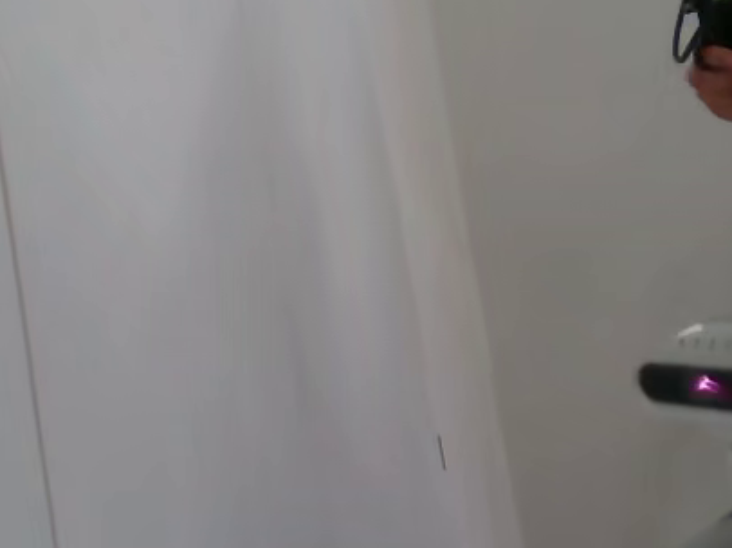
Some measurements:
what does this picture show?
a slightly blurry close view of pale, plain surfaces, with a white device that has a dark panel and a pinkish-purple light at the right edge and part of a hand holding something black in the top right corner.

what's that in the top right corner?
it looks like part of a hand with something black that has a thin loop.

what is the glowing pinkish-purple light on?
it's on a dark, rounded panel.

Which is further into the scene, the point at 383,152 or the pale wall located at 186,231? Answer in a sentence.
Measured from the camera, the farther of the point at 383,152 and the pale wall located at 186,231 is the point at 383,152.

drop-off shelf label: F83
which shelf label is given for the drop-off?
shelf F83

